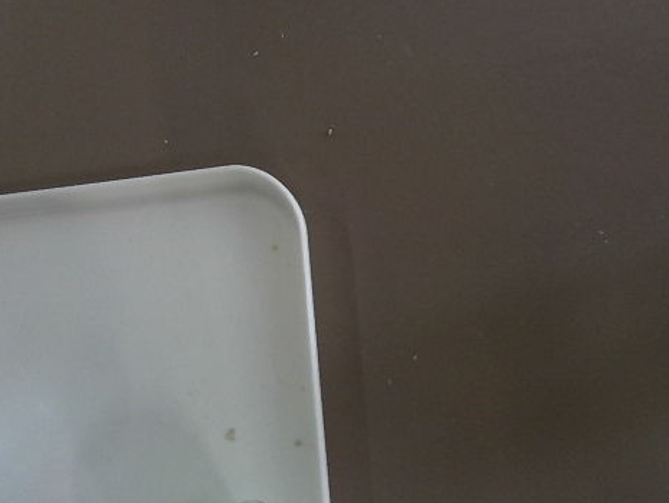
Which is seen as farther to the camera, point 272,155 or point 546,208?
point 272,155

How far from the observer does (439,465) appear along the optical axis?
0.296 meters

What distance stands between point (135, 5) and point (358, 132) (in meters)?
0.133

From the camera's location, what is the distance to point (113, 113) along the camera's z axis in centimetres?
33.8

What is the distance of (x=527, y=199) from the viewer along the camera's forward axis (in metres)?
0.282

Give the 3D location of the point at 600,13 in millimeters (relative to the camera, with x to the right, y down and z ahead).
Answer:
(112, -100, 271)

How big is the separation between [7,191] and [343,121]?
18.5 centimetres

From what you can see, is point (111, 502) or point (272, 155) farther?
point (111, 502)

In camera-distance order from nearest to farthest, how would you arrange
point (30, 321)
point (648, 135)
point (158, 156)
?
point (648, 135)
point (158, 156)
point (30, 321)

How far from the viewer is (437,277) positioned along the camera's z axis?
0.965 ft

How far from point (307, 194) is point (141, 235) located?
8.8 cm

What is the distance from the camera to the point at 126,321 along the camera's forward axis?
0.337m

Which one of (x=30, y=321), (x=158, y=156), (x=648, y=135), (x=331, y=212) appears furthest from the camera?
(x=30, y=321)

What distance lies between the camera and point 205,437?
327 mm

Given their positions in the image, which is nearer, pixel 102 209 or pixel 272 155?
pixel 272 155

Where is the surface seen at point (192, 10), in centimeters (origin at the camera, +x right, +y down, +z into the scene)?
(-6.9, -11.7, 32.4)

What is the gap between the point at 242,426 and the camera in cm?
32.1

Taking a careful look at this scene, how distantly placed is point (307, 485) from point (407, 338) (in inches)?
3.29

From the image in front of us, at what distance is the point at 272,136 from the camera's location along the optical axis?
1.030 feet

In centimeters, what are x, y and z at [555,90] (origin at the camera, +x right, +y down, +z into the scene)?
(9.5, -6.9, 27.7)

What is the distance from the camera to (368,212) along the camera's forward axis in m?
0.302

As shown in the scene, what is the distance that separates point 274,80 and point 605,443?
21.9 centimetres

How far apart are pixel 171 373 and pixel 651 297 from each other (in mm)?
224
